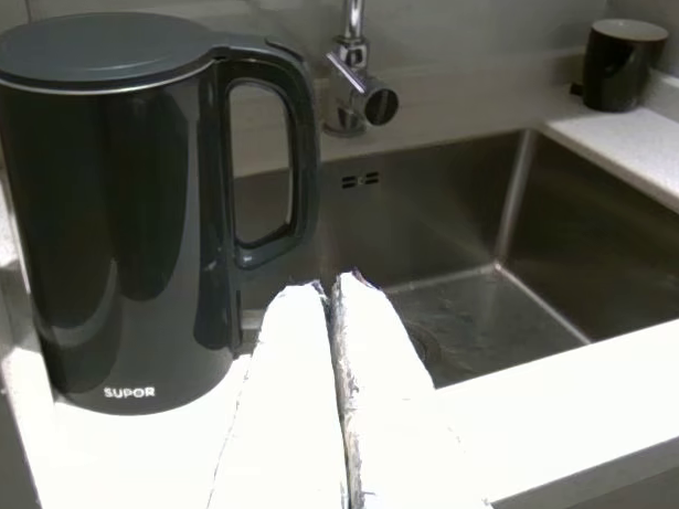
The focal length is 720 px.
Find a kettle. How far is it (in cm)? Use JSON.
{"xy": [117, 214], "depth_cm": 36.8}
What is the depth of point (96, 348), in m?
0.421
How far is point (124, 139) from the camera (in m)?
0.344
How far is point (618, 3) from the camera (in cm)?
92.1
